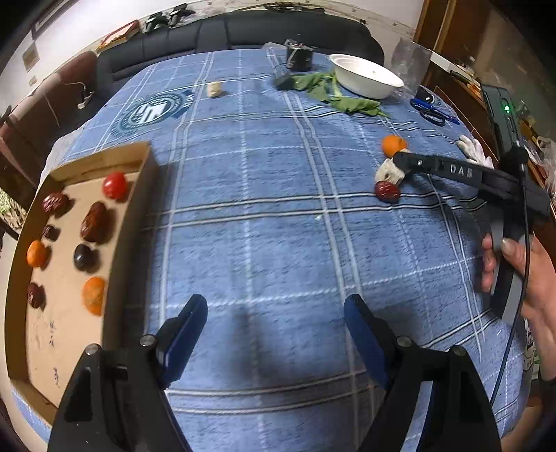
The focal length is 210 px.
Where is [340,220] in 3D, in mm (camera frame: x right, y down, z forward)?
(58, -17, 182)

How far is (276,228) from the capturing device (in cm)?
17.6

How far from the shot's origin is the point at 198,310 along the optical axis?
97 millimetres

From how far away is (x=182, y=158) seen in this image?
0.681 ft

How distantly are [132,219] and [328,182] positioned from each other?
183mm

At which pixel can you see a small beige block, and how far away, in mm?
[214,89], 259 mm

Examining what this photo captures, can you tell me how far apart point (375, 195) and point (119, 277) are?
241mm

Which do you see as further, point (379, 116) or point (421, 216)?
point (379, 116)

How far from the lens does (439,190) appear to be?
0.679 feet

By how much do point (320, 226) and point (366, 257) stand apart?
0.048 metres

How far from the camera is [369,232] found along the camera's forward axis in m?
0.179

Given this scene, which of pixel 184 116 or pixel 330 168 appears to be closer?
pixel 330 168

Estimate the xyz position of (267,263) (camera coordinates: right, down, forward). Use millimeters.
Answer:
(-5, 18, 162)

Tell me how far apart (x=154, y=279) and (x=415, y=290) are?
22.1 cm

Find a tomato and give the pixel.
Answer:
(115, 185)

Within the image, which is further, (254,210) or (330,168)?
(330,168)

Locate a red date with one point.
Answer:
(386, 191)

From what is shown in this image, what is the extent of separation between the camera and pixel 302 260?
16.4cm

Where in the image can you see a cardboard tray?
(70,334)

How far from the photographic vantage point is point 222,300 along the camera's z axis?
14.8 cm

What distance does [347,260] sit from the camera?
0.166 metres

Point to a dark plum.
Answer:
(84,256)
